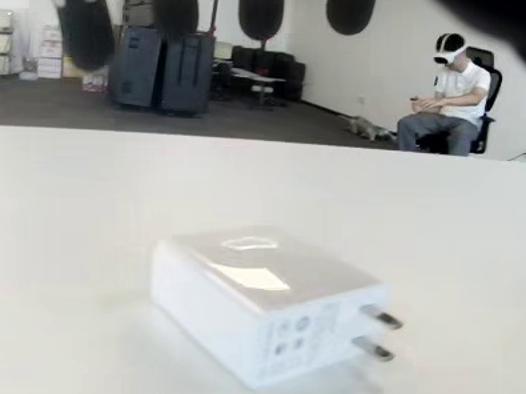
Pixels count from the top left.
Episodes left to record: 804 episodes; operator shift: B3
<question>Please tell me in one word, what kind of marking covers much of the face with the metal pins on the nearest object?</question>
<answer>Text</answer>
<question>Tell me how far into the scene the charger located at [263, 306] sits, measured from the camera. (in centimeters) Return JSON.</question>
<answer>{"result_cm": 16.0}</answer>
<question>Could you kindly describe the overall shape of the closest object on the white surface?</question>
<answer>It is shaped like a rectangular block.</answer>
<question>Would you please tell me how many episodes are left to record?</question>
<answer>804 episodes</answer>
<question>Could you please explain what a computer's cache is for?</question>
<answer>A cache keeps frequently used data close at hand so the computer can get it faster.</answer>
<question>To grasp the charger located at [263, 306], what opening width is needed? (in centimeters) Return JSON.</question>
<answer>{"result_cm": 7.6}</answer>
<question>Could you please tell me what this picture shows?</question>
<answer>A white two-prong charger lies on a white surface, with a person in a headset sitting on a chair in the room behind it.</answer>
